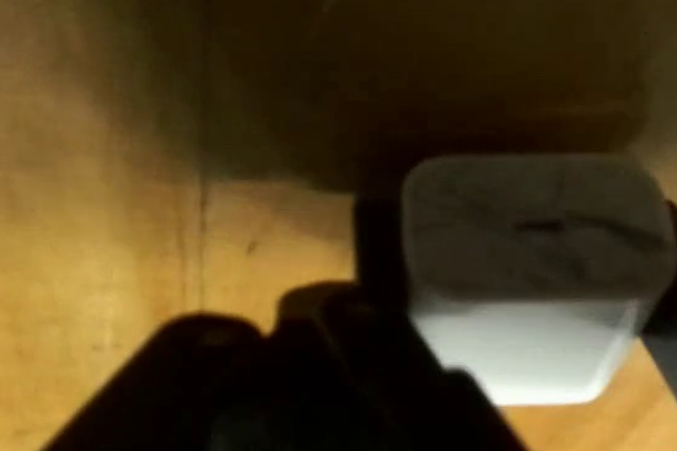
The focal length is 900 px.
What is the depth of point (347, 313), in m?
0.122
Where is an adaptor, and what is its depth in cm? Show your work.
Position in the image: (540, 236)
Endpoints: (405, 282), (673, 277)
Apparent span = √((673 − 405)² + (282 − 277)²) = 268 px
Real span ≈ 3.9 cm
Depth = focal length × real span ÷ apparent span = 900 × 3.9 ÷ 268 = 13.1 cm
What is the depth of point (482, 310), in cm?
13.2
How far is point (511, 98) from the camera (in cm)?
14.7
